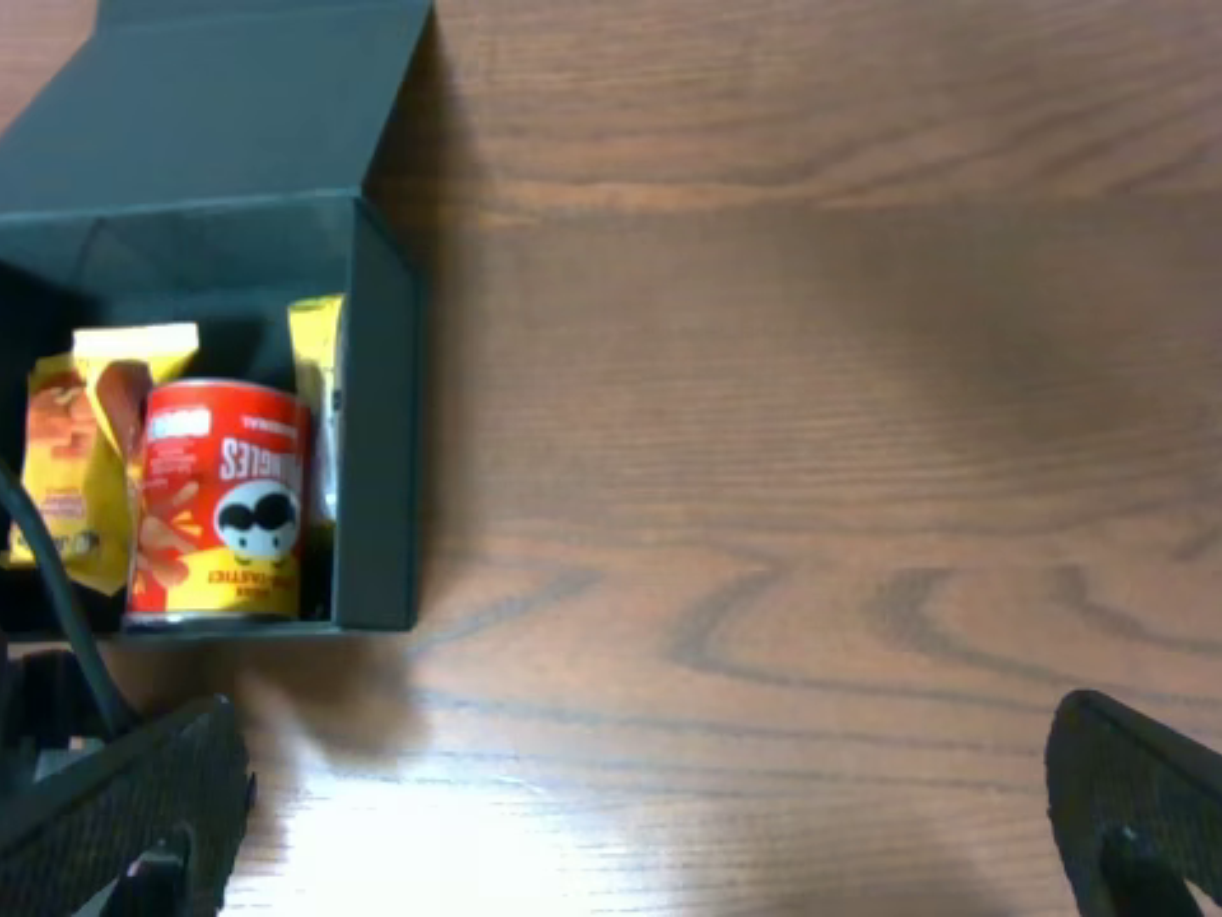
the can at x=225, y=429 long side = 10.0 centimetres
